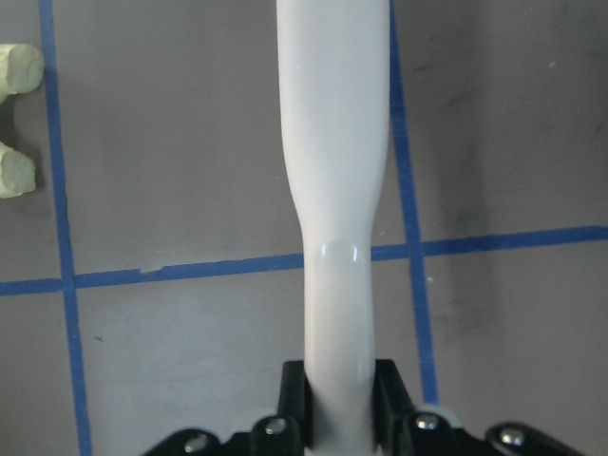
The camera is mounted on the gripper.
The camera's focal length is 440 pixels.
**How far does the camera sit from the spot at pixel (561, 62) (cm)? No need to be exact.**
27 centimetres

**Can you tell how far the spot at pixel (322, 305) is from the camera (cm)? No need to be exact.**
15 centimetres

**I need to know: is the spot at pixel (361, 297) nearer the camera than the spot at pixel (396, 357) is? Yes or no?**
Yes

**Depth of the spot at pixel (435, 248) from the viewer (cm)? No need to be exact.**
28 centimetres

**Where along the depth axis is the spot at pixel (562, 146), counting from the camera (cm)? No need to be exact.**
27 centimetres

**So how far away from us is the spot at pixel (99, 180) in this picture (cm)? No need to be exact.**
30 centimetres

